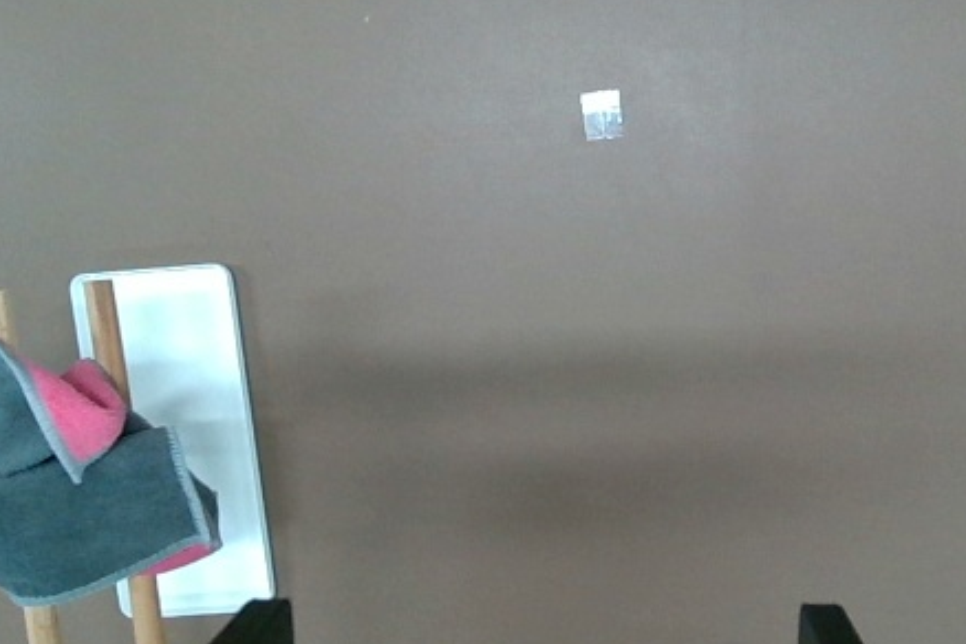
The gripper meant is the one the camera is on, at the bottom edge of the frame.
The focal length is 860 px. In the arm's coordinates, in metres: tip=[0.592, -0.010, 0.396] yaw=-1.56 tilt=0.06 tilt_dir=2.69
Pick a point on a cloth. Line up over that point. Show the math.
Cloth: pixel (47, 488)
Where the gripper would land: (606, 301)
Offset right in the picture ≈ -0.284 m
Offset up in the picture ≈ -0.069 m
Picture right, in the arm's axes = (cos(yaw), sin(yaw)) = (cos(-1.56), sin(-1.56)) = (0.011, -1.000)
Picture up, in the arm's axes = (-sin(yaw), cos(yaw)) = (1.000, 0.011)
Move = offset right × picture right + offset up × picture up = -0.284 × (0.011, -1.000) + (-0.069) × (1.000, 0.011) = (-0.072, 0.283) m
Target = tip + move = (0.592, -0.010) + (-0.072, 0.283) = (0.520, 0.273) m
Length of the move = √((-0.072)² + 0.283²) = 0.292 m
Lined up before the move (within 0.02 m)? 0.292 ≥ 0.02, so no
